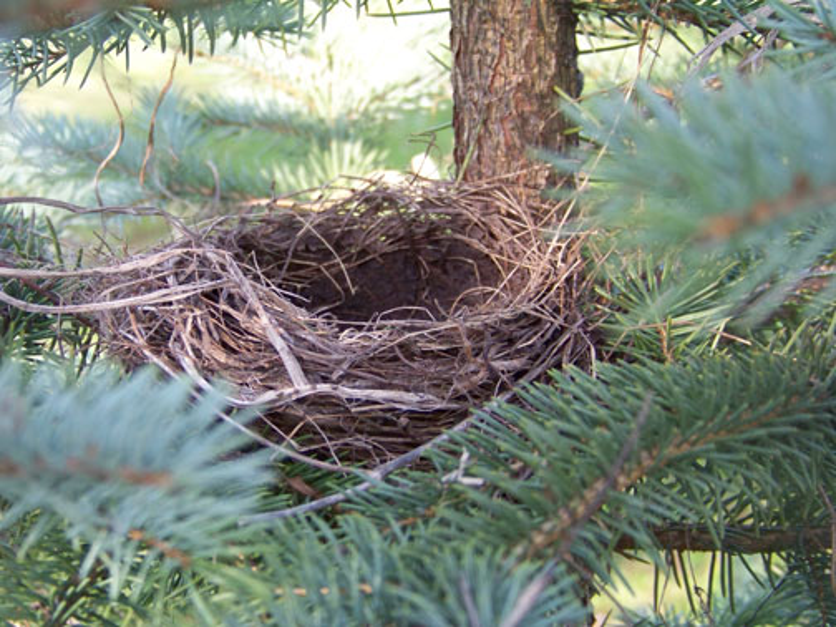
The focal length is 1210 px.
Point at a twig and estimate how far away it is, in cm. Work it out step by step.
Pixel: (364, 485)
Edges: (239, 524), (475, 420)
Size in pixels = √((475 - 239)² + (524 - 420)²) = 258 px
Physical size ≈ 8.0 cm
Depth = focal length × physical size / size in pixels = 1210 × 8.0 / 258 = 37.5 cm
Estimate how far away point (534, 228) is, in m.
0.514
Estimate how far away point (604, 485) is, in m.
0.327
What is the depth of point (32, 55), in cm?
43.1
